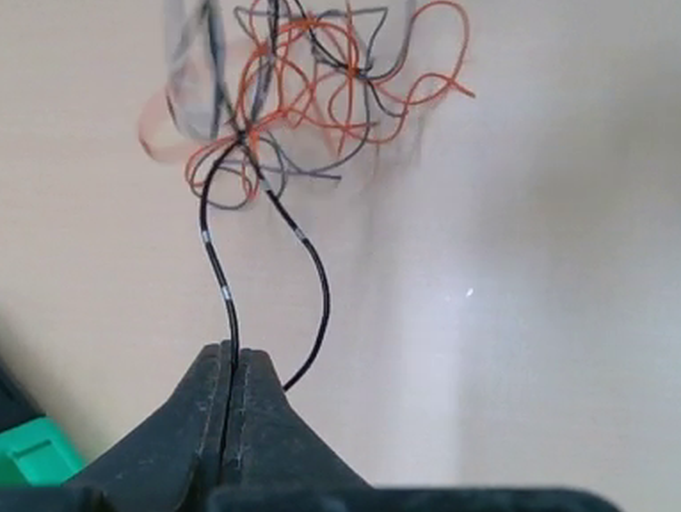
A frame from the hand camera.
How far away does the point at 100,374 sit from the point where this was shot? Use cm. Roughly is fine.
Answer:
39 cm.
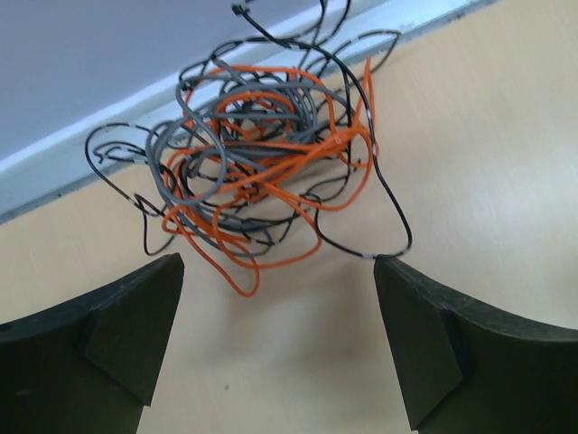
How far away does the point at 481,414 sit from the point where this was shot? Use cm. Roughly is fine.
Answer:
7 cm.
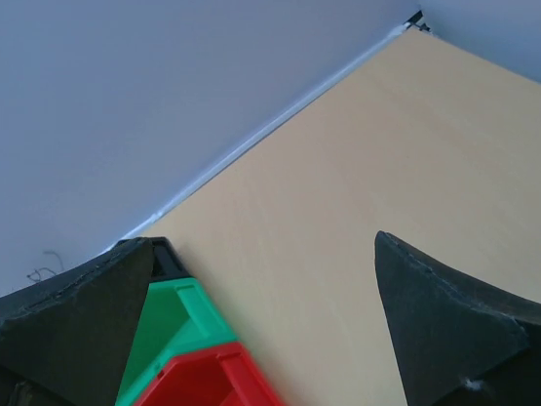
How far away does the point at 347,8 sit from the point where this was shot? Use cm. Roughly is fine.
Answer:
54 cm.
